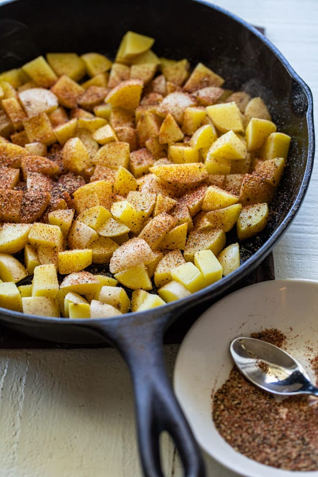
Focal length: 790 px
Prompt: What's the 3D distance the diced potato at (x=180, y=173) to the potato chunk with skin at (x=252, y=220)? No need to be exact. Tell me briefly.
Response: 6 cm or so.

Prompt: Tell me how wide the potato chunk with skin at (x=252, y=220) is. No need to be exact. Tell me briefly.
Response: About 2 cm.

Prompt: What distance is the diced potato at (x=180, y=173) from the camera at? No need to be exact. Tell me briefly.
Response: That's 53 cm.

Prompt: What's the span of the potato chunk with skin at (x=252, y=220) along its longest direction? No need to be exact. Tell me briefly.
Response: Best guess, 3 cm.

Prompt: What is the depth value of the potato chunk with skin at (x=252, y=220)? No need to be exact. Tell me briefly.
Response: The camera is 51 cm from the potato chunk with skin at (x=252, y=220).

